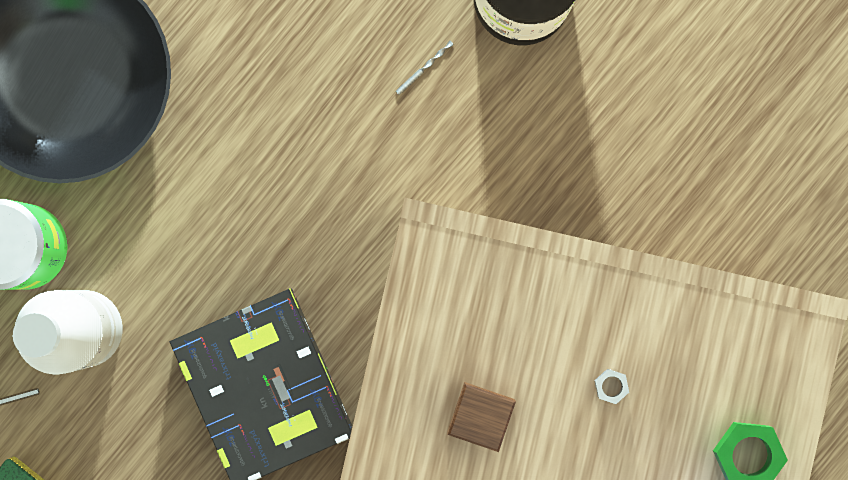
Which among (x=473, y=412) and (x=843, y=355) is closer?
(x=473, y=412)

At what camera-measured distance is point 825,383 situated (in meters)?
1.49

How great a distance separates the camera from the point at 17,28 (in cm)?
182.9

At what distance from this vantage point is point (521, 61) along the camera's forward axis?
1.84 meters

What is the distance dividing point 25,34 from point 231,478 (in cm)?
37.9

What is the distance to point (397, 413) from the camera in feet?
4.88

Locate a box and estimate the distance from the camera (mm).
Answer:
(262, 387), 1786 mm

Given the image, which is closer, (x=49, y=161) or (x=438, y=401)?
(x=438, y=401)

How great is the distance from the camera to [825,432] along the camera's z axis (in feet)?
6.01

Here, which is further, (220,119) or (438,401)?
(220,119)

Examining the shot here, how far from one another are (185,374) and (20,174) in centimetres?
19.7

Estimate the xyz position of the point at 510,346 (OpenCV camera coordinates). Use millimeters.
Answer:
(54, 67, 1487)

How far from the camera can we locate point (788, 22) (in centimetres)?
183.9

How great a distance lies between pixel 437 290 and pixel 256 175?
15.11 inches

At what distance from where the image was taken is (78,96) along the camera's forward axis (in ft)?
6.02

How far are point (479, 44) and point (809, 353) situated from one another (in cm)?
46.1

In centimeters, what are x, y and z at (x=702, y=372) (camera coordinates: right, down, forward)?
(17.5, 8.3, 148.7)

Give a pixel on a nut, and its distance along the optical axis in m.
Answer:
[741,433], 1.466 m

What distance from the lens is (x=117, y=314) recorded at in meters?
1.82
